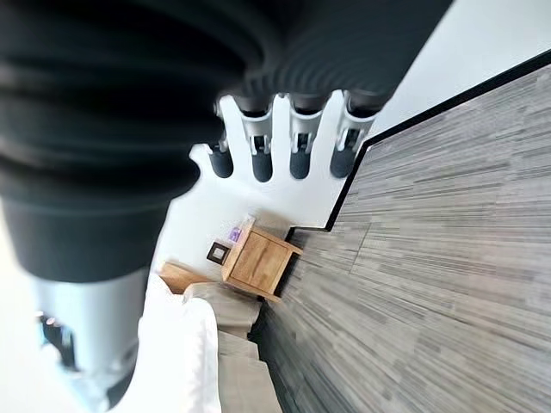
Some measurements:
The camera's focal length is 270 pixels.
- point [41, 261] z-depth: 76 mm.
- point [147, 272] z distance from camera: 96 mm.
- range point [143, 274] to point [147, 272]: 2 mm.
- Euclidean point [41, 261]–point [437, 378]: 928 mm.
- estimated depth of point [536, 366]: 558 mm.
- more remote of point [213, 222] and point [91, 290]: Point [213, 222].
